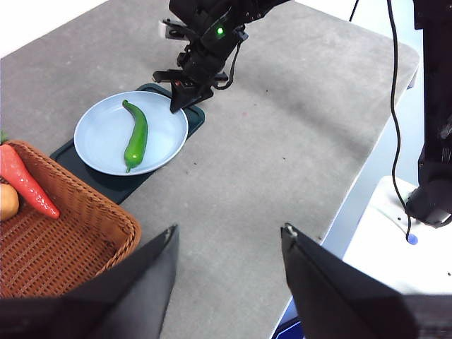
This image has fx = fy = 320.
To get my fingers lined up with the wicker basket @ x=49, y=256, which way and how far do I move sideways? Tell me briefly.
Maybe 261 mm left.

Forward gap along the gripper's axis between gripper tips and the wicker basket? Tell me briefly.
Still 284 mm.

